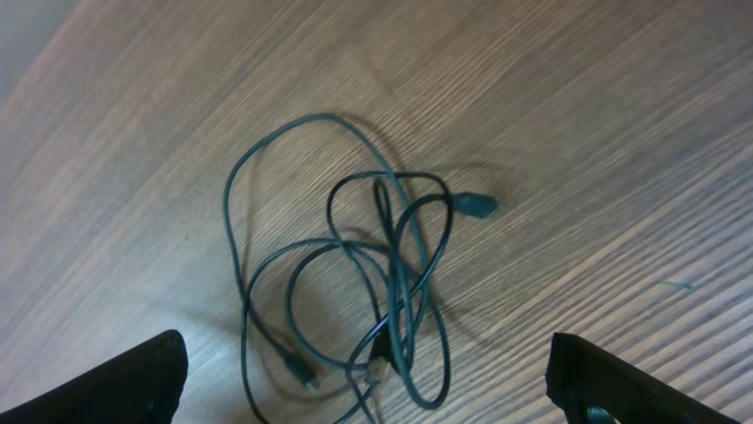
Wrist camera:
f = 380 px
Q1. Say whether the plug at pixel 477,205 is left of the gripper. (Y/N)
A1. N.

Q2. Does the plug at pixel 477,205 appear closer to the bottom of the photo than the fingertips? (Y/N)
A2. N.

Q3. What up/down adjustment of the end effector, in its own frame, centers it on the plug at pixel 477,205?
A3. It's 1.1 in down.

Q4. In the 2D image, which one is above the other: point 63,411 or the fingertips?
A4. The fingertips appear above point 63,411 in the 2D image.

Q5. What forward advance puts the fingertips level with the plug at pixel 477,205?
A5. 6.1 in more.

